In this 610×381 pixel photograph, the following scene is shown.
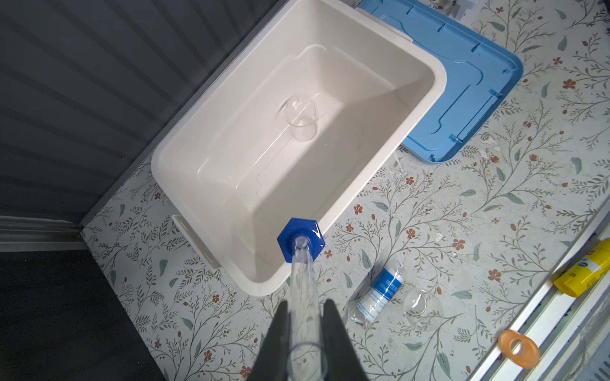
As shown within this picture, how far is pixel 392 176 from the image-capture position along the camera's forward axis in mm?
395

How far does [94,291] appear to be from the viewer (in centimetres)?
46.6

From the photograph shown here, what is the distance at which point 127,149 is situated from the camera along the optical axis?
1.655ft

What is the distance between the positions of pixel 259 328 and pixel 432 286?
30.3 cm

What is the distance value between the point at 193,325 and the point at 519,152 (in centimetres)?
65.0

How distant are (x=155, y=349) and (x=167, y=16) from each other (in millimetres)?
592

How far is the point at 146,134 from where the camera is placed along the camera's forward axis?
51.7 cm

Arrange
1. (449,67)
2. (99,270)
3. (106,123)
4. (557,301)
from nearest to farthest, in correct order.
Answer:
1. (557,301)
2. (449,67)
3. (106,123)
4. (99,270)

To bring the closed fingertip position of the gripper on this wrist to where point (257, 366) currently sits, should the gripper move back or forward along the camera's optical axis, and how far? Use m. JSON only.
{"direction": "back", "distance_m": 0.032}

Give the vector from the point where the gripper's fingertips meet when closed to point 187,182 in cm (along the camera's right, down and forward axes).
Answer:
(-17.2, -6.2, 21.9)

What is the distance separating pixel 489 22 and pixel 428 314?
1.729 ft

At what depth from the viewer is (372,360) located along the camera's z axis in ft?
1.124

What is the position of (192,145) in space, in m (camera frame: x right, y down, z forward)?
(-0.166, -0.062, 0.314)

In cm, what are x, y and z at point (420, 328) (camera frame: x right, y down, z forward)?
(18.3, 20.6, 34.0)

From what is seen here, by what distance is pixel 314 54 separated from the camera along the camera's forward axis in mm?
370

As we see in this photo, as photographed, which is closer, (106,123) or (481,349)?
(481,349)

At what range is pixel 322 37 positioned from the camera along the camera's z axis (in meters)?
0.336

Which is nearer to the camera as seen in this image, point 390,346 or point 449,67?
point 390,346

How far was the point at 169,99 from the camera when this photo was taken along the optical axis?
50.6 cm

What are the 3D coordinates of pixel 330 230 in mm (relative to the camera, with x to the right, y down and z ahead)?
(46, 70, 395)

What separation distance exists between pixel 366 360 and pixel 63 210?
0.694m

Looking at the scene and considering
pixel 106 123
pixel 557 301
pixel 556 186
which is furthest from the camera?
pixel 106 123

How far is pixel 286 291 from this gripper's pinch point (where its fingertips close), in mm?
319

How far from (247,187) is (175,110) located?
292 millimetres

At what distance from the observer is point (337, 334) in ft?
0.239

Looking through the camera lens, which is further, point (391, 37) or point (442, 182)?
point (442, 182)

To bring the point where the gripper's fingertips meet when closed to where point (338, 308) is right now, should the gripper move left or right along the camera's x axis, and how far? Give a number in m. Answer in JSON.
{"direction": "right", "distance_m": 0.058}
